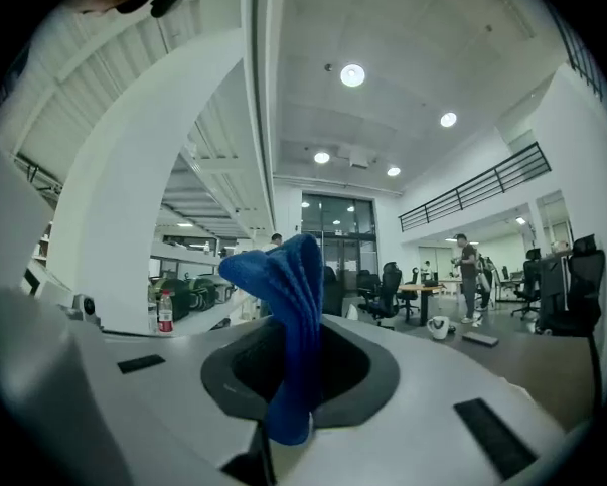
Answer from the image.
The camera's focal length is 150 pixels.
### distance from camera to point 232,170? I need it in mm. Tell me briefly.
Point 232,170 is at a depth of 1853 mm.

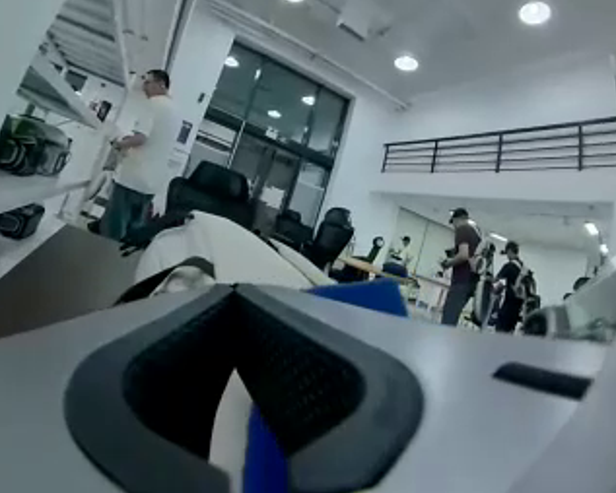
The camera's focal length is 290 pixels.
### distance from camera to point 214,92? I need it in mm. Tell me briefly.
Point 214,92 is at a depth of 5214 mm.

